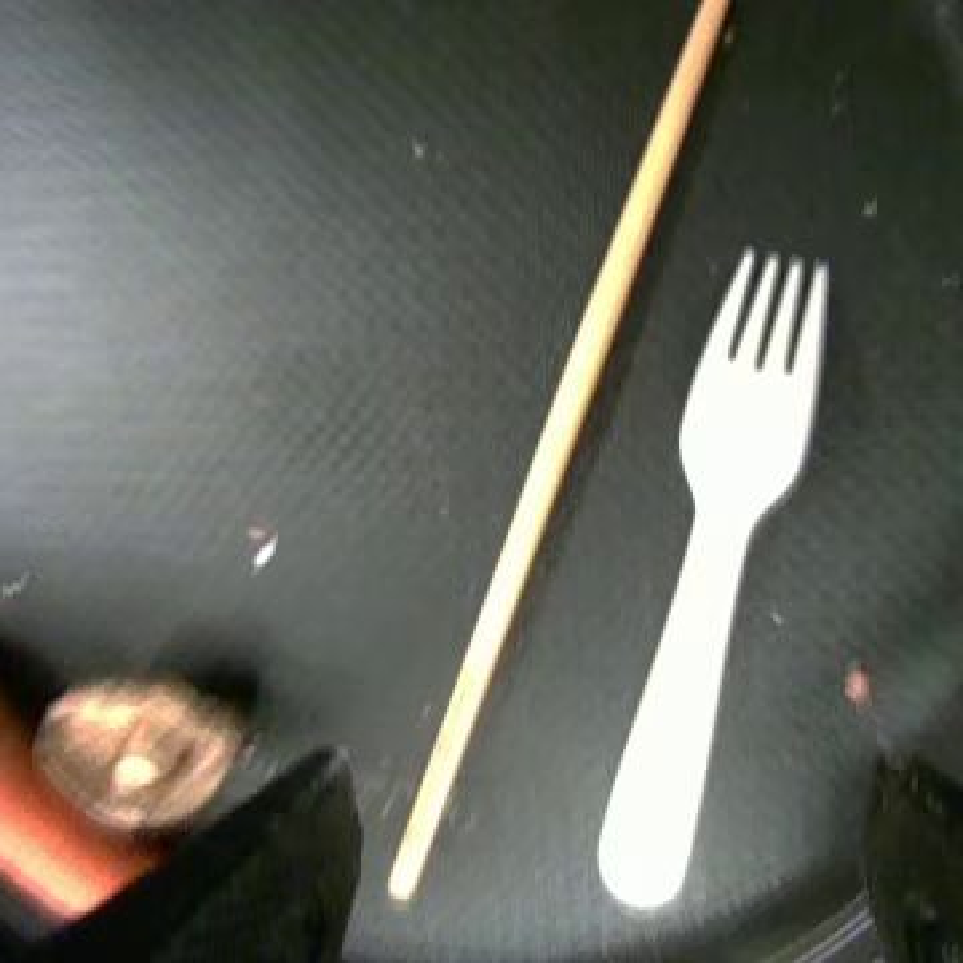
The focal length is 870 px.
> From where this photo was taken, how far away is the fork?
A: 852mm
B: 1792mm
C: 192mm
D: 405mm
C
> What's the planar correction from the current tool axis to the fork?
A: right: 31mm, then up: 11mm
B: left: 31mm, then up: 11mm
A
